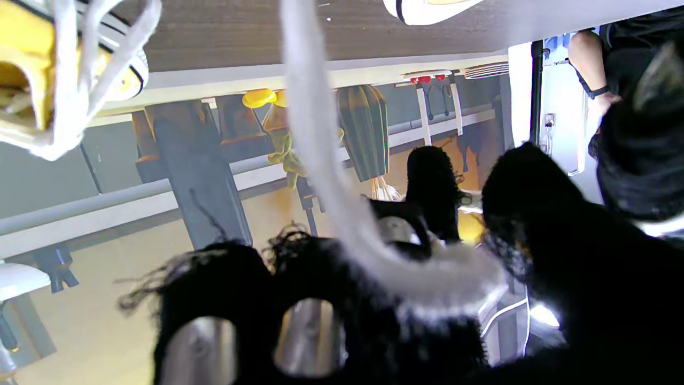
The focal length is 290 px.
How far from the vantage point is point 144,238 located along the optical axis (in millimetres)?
393

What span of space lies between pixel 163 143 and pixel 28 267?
0.21m

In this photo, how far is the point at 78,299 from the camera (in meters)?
0.36

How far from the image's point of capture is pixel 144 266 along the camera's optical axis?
1.298ft

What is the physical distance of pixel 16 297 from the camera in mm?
330

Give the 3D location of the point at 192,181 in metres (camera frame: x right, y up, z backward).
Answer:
(-0.210, 0.023, -0.417)

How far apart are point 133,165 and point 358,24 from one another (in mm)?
329

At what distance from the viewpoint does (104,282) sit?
0.37m

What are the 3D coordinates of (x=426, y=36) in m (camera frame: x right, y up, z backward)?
(0.101, 0.187, -0.337)

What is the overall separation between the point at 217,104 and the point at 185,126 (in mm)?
55

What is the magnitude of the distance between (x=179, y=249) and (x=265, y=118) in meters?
0.23

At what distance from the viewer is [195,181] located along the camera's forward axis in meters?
0.42

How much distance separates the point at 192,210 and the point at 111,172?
0.11 meters

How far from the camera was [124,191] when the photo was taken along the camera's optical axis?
37.5 cm

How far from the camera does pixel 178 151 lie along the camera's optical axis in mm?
403

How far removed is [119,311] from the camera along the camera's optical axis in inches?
15.08

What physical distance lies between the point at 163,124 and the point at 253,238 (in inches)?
8.13

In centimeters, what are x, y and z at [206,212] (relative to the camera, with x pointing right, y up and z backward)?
(-19.7, -2.2, -43.1)
